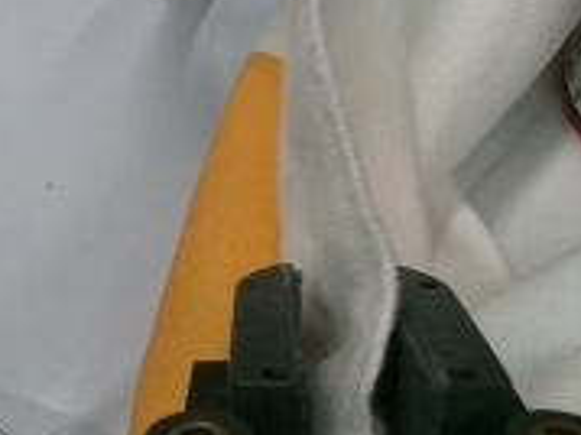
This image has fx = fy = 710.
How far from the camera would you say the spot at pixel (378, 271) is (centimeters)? The depth is 8.7 cm.
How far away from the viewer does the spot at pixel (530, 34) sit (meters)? Roughly 0.144 m.
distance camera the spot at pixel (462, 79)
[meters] I'd estimate 0.138 m.
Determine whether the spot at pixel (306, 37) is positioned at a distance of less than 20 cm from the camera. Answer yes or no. Yes.
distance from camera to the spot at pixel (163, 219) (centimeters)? I'd estimate 20.6 cm.
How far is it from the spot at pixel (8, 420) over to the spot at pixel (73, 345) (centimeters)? Around 2.7 cm, point to point.
